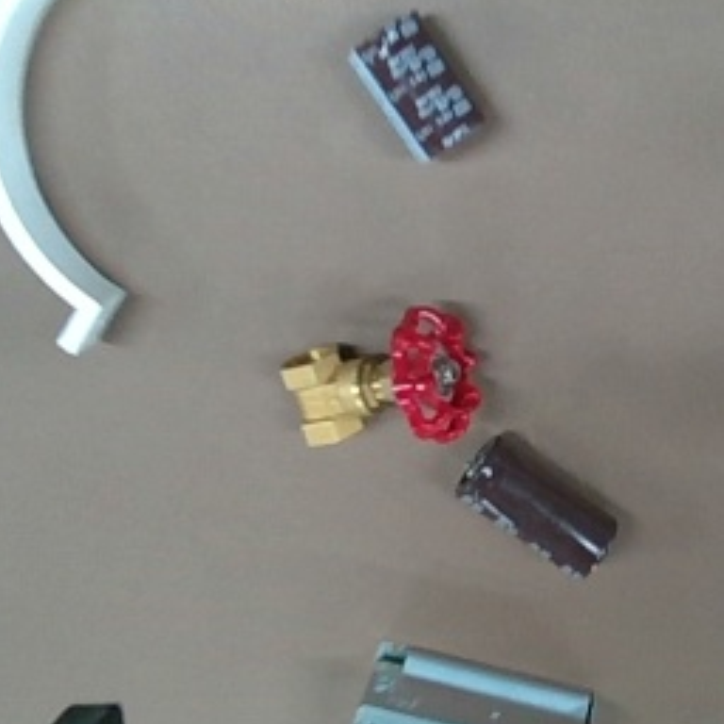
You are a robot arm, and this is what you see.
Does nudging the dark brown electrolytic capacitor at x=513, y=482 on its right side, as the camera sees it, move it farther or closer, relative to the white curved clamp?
closer
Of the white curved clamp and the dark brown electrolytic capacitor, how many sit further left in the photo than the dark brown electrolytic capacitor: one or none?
one
